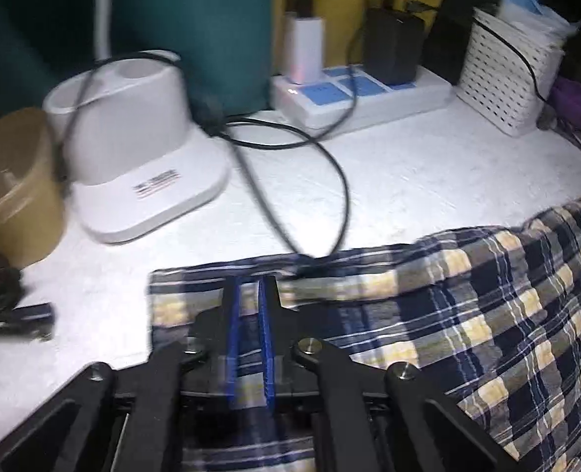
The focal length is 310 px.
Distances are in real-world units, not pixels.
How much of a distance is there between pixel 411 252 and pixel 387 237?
0.059 ft

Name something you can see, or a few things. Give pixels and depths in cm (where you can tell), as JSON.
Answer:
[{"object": "power strip", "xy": [364, 101], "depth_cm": 22.0}, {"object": "white basket", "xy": [508, 74]}, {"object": "pants", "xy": [498, 307], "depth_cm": 13.9}]

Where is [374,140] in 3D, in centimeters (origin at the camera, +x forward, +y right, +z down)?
(22.5, 6.7, -7.3)

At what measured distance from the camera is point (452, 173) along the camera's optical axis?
0.210 m

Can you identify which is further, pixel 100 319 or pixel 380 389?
pixel 100 319

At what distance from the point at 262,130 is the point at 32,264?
0.614 ft

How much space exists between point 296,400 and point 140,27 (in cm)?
19.8

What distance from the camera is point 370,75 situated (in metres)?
0.244

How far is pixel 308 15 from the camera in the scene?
0.193 metres

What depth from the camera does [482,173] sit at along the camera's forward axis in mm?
214

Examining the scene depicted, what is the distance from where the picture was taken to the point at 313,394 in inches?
2.82

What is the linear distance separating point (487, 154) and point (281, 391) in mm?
267

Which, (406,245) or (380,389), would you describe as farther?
(406,245)

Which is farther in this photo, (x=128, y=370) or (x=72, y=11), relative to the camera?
(x=72, y=11)

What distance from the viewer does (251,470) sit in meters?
0.092

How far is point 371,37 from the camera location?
0.219 meters

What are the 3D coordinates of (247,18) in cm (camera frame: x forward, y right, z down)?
(14.9, -2.2, -13.0)

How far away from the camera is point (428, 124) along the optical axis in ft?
0.811
